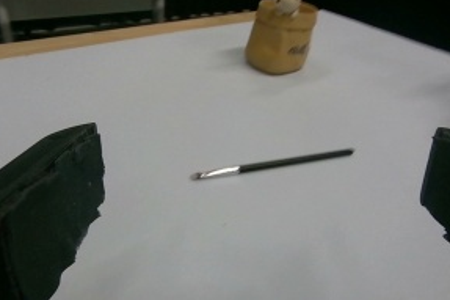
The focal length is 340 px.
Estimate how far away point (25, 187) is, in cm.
6.2
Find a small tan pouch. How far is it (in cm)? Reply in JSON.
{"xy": [279, 38], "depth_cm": 40.8}
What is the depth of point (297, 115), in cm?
35.7
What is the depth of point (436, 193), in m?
0.09
